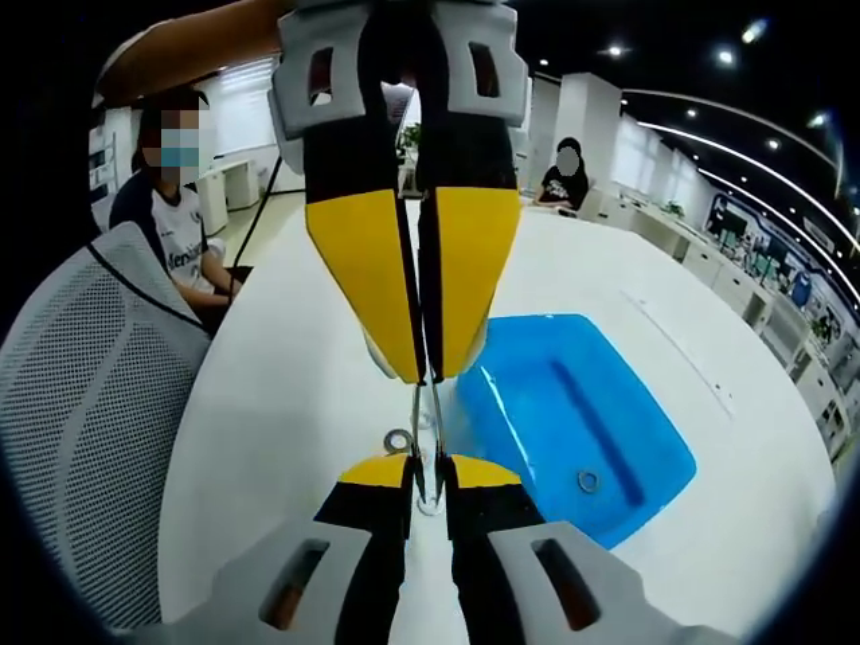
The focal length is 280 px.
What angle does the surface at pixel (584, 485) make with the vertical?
90°
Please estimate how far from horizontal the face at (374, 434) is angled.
0°
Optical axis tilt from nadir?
53°
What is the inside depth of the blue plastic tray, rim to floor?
0.048 m
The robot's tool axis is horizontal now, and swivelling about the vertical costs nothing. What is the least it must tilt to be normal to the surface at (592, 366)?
6°
